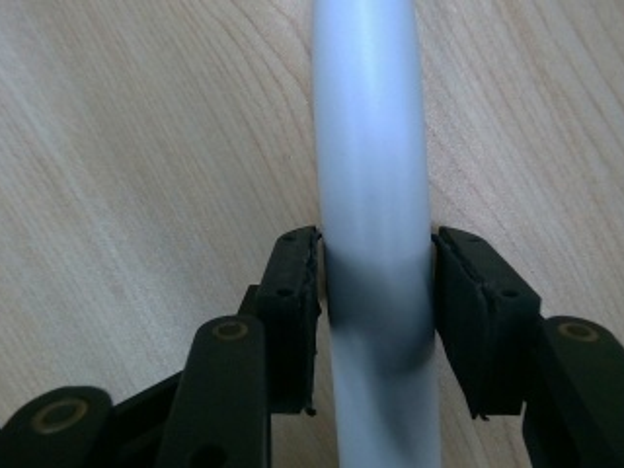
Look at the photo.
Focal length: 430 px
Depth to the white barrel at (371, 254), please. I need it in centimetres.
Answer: Around 8.4 centimetres.
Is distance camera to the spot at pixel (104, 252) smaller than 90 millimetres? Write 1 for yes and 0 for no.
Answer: 0
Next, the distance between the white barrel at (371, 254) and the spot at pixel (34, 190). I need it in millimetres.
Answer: Best guess: 93 millimetres.
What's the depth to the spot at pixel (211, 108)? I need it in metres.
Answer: It's about 0.111 metres away.
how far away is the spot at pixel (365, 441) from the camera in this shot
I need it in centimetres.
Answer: The camera is 9.0 centimetres from the spot at pixel (365, 441).
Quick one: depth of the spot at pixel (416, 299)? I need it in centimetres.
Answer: That's 8.6 centimetres.
